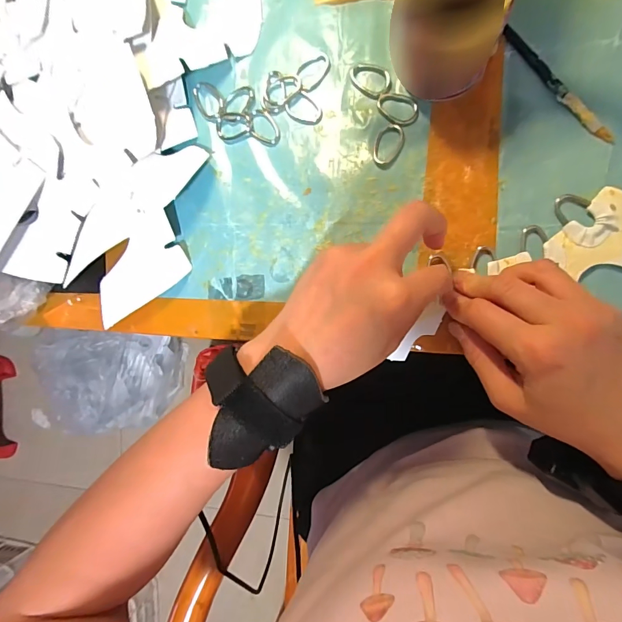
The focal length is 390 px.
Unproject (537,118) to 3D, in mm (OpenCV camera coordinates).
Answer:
(152, -127, 261)

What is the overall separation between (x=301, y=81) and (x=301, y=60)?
1.4cm

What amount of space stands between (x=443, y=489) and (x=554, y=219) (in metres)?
0.21

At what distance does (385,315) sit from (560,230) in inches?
5.96

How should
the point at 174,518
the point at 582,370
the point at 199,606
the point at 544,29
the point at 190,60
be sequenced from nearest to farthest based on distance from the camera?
1. the point at 582,370
2. the point at 174,518
3. the point at 544,29
4. the point at 190,60
5. the point at 199,606

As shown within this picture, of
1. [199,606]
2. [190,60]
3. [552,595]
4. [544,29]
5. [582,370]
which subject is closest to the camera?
[552,595]

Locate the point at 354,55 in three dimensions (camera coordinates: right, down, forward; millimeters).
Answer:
(32, -180, 288)

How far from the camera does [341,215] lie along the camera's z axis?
293mm

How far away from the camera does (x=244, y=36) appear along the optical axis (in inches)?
11.88

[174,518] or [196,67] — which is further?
[196,67]

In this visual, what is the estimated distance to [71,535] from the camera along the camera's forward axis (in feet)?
0.74

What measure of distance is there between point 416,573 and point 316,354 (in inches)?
4.90

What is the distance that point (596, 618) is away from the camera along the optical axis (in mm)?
152

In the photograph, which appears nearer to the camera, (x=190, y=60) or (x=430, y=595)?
(x=430, y=595)

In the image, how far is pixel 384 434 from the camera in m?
0.43

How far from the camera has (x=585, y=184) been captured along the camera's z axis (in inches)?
10.06

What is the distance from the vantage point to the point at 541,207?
0.26 m

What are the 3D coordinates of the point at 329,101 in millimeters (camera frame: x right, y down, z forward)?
(15, -151, 294)

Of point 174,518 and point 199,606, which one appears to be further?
point 199,606

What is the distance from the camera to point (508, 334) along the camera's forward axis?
8.49 inches

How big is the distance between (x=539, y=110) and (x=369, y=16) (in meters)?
0.14

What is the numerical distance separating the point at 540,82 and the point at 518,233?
0.10 metres

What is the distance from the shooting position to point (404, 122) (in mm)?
280
